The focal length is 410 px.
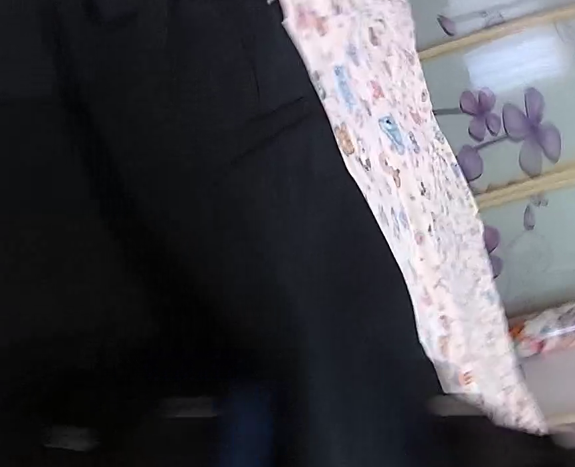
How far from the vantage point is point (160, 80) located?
12.2 centimetres

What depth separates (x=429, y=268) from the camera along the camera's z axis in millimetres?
511

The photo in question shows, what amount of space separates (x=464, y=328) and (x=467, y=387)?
6.93 inches

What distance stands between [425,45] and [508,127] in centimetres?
60.6

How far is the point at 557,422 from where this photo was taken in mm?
1367

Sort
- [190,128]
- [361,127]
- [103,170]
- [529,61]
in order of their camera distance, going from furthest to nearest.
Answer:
[529,61] > [361,127] > [190,128] > [103,170]

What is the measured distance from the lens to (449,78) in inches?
73.74

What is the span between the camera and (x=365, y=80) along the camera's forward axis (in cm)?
45.2

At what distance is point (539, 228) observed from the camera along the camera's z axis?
1.947 metres

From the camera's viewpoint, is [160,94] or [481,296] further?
[481,296]

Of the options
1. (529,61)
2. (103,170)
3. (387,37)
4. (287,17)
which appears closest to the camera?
(103,170)

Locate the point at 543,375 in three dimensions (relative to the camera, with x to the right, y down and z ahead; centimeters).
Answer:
(132.6, 76.1, 176.1)

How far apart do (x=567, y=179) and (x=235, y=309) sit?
7.425 feet

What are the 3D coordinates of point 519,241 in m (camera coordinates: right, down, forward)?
(1.280, 0.048, 2.019)

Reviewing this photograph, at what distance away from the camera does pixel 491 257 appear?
2.105m

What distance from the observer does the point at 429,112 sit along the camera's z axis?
0.989 metres

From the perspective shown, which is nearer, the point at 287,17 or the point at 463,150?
the point at 287,17

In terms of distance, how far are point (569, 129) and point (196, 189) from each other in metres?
2.227

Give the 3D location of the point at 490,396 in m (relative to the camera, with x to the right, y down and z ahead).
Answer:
(0.468, 0.389, 0.824)

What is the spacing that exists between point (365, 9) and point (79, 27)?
1.829 ft

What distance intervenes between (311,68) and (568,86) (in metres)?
2.011

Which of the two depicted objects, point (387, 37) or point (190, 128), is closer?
point (190, 128)

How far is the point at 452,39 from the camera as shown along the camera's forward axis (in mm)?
1792
